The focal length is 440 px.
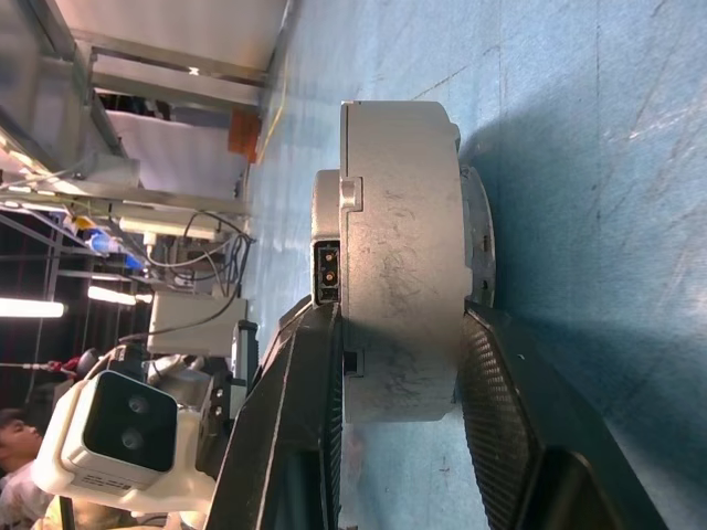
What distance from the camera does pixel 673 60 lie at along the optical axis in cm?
8.0

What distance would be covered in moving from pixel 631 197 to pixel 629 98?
21 millimetres

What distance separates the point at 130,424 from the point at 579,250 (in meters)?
0.187

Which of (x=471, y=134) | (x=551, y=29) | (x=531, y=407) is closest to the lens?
(x=531, y=407)

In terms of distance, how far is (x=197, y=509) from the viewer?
20.8 centimetres

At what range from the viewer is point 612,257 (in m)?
0.088

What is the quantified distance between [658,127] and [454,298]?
0.050m

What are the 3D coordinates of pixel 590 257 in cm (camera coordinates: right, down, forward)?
(5.2, -0.2, 9.4)

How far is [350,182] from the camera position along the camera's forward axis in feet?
0.306

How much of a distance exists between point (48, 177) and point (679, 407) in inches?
41.60

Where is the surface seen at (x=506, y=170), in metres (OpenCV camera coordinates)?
(0.045, -0.027, 0.125)

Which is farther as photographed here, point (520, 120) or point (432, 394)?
point (520, 120)

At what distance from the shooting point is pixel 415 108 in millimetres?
106

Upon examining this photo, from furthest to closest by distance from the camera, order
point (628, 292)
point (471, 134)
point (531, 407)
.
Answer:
point (471, 134), point (628, 292), point (531, 407)

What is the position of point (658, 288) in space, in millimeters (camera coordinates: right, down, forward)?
(56, 4, 78)

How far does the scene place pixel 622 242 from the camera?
0.284ft

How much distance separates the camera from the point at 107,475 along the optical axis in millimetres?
176

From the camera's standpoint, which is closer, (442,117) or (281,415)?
(281,415)

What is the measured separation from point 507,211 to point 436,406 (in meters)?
0.058

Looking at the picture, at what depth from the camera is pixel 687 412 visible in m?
0.073

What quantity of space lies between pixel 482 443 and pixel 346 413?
0.117ft

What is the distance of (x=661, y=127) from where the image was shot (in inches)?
3.19
